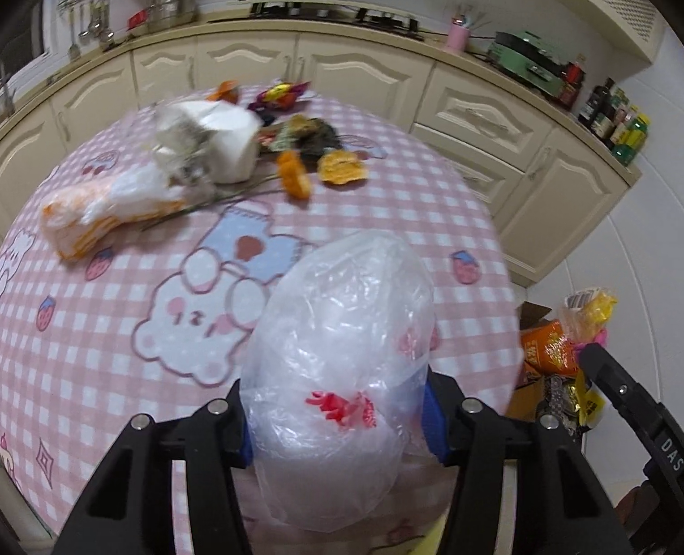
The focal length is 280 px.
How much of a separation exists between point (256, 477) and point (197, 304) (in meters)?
0.10

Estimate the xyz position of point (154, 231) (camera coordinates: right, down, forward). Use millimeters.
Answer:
(-139, -35, 169)

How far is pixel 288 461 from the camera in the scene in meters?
0.07

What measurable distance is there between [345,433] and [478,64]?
0.86m

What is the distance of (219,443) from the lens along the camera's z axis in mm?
59

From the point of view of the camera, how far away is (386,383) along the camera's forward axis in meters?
0.08

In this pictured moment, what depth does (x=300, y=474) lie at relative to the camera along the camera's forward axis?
6.7 centimetres

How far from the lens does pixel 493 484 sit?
0.04m

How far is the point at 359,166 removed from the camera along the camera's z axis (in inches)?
8.76

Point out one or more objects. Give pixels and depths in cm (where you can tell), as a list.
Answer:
- long worktop (363, 37)
- crumpled clear plastic bag (341, 342)
- pink checked tablecloth (116, 306): 13.3 cm
- white cup (229, 140): 16.4 cm

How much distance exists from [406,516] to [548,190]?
1017mm

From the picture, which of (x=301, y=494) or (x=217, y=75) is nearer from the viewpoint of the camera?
(x=301, y=494)

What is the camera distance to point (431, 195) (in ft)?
0.76

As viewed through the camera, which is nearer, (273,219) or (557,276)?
(273,219)

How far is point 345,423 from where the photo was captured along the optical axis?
0.07 metres

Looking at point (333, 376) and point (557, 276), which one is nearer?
point (333, 376)

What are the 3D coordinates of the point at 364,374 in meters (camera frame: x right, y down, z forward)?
(0.007, 0.028, 0.077)

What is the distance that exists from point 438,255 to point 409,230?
29 millimetres
